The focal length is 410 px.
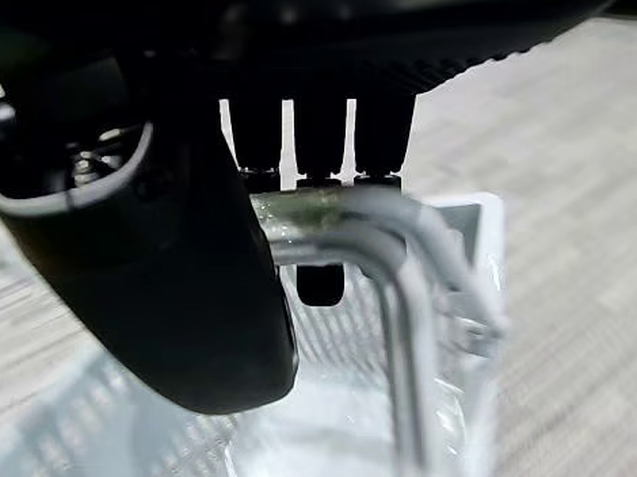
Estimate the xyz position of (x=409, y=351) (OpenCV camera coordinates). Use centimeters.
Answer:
(2.7, 3.4, 12.8)

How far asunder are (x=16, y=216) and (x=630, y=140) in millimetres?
1532

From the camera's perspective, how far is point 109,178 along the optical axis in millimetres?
53

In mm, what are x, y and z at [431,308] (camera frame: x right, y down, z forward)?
(32, 20, 122)

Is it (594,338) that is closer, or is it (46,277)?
(46,277)

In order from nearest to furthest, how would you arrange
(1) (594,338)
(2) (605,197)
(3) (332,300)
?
1. (3) (332,300)
2. (1) (594,338)
3. (2) (605,197)

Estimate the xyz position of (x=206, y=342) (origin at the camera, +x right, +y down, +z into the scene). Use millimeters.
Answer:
(-22, 20, 79)

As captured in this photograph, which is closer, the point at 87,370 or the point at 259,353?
the point at 259,353

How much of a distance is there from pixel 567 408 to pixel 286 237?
0.756m

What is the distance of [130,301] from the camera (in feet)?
0.215

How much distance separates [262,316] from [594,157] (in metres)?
1.377

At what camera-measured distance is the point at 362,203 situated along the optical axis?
3.66 inches

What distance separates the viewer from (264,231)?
90mm

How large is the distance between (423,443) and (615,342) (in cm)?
77.7

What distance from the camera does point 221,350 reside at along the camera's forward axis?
82 millimetres

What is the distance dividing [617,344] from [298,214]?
0.857 meters

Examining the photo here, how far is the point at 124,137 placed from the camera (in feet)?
0.183

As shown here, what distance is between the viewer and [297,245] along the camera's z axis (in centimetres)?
9.1

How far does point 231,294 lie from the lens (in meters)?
0.074

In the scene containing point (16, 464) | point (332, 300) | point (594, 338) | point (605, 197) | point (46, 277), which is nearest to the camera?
point (46, 277)

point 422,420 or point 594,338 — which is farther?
point 594,338

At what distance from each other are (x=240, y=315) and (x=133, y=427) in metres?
0.321

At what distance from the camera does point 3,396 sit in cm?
85.6
